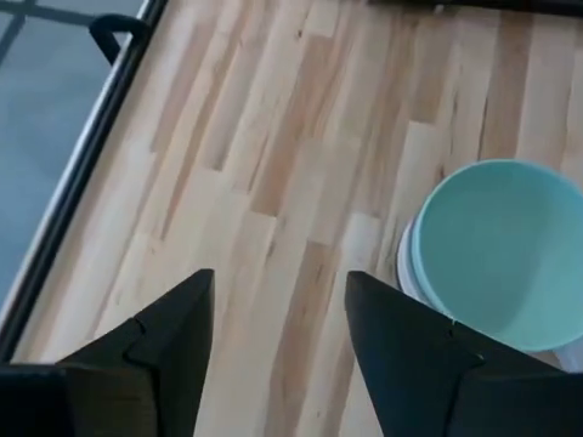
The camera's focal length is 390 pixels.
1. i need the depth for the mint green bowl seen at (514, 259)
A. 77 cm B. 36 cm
B
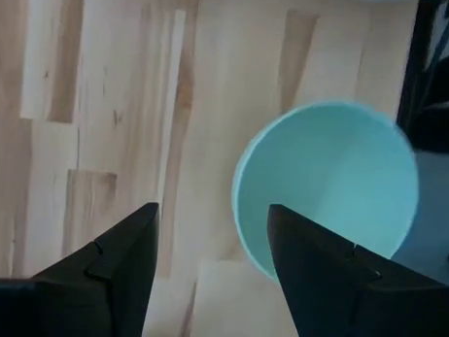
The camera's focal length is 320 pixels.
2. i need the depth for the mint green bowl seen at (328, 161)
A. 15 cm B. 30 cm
B
